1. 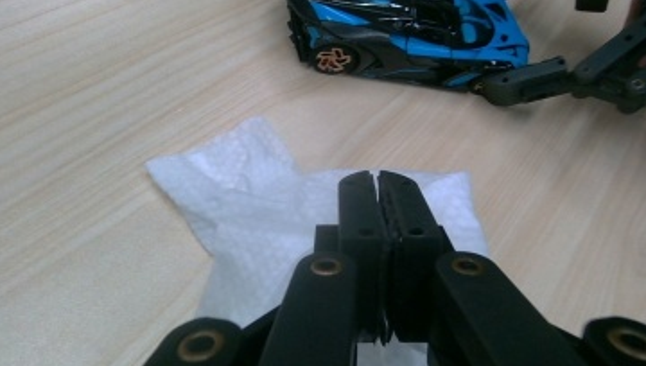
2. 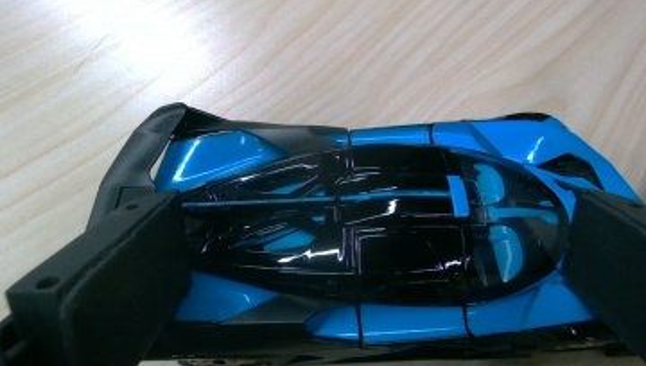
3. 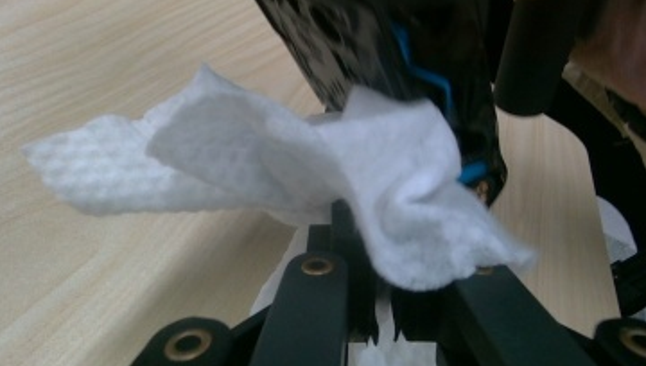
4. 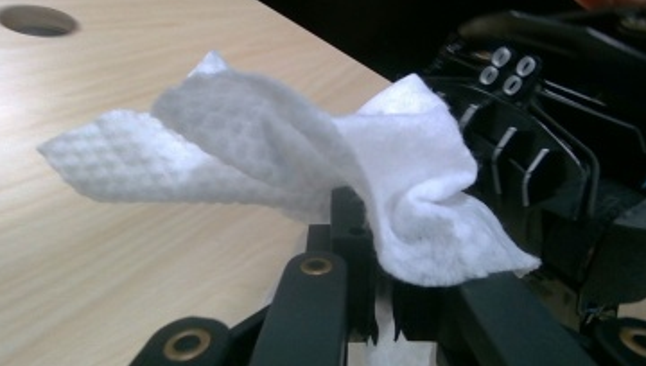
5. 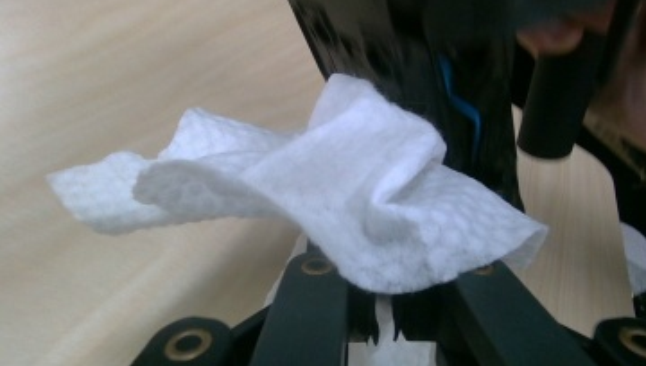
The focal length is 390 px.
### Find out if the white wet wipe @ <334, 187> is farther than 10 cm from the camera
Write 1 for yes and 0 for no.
0

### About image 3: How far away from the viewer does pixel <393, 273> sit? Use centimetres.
7.1 cm.

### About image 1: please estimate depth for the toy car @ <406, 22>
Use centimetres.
18.6 cm.

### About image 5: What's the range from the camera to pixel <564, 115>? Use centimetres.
15.3 cm.

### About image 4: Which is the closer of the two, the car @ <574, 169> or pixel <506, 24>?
The car @ <574, 169>.

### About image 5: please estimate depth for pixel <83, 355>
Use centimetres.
12.6 cm.

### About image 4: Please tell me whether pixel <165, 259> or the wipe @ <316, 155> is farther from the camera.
Pixel <165, 259>.

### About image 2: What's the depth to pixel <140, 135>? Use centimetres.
9.8 cm.

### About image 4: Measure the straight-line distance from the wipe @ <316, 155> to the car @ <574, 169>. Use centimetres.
5.3 cm.

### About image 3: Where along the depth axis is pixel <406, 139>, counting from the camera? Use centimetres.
7.8 cm.

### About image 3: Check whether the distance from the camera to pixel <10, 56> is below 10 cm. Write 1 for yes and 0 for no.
0

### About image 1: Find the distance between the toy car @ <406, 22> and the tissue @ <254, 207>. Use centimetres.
11.4 cm.

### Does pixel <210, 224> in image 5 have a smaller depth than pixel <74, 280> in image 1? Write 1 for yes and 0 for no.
0

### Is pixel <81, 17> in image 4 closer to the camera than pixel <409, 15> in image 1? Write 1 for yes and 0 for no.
0

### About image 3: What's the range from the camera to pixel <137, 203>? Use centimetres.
9.8 cm.

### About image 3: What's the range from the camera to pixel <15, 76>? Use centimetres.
17.3 cm.

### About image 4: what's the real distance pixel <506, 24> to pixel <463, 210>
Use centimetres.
5.3 cm.

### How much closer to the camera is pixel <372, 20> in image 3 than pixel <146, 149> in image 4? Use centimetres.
2.2 cm.

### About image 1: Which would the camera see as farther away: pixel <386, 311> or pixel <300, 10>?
Pixel <300, 10>.

